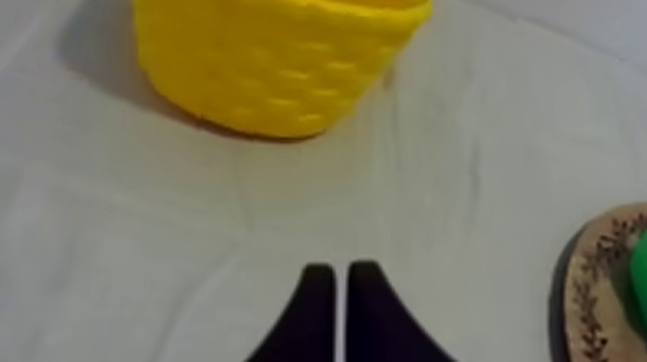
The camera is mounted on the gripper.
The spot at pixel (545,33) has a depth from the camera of 696 mm.
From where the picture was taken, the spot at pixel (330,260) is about 377 mm away.
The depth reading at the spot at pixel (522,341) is 360 mm.
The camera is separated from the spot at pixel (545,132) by 536 mm.
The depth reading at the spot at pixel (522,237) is 429 mm.
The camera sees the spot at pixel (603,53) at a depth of 702 mm.
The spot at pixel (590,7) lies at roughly 679 mm from the camera.
